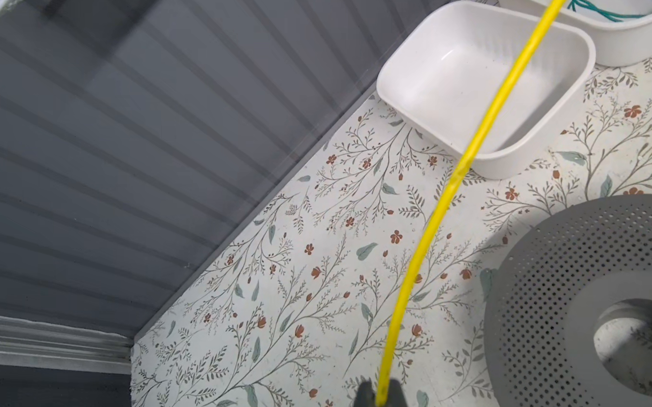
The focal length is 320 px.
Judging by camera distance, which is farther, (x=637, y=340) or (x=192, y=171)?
(x=192, y=171)

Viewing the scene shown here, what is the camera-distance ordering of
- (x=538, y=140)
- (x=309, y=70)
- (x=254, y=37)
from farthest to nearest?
(x=309, y=70) → (x=254, y=37) → (x=538, y=140)

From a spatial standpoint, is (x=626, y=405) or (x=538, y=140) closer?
(x=626, y=405)

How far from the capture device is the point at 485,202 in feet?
1.133

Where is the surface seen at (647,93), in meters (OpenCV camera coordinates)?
(0.326, -0.106, 0.285)

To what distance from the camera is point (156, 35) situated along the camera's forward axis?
0.452 metres

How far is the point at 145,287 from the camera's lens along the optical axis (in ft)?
2.165

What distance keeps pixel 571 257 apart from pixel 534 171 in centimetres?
13.7

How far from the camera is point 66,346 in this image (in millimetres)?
628

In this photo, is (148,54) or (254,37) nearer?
(148,54)

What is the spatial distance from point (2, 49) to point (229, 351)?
419 mm

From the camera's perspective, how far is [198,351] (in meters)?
0.536

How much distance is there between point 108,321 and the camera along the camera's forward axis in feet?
2.199

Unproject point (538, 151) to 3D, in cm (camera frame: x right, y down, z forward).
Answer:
(22.7, -5.2, 31.5)

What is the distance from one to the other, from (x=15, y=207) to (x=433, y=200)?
55.5cm

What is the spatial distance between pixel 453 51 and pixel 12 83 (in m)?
0.544

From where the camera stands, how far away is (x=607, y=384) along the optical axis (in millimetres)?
175

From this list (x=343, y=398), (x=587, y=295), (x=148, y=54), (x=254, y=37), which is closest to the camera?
(x=587, y=295)

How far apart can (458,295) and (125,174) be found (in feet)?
1.624

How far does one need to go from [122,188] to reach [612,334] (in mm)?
628

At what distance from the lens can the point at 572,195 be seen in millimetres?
290

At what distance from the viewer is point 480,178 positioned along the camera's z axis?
361 mm

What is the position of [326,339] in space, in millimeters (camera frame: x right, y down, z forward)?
(3, 157, 400)
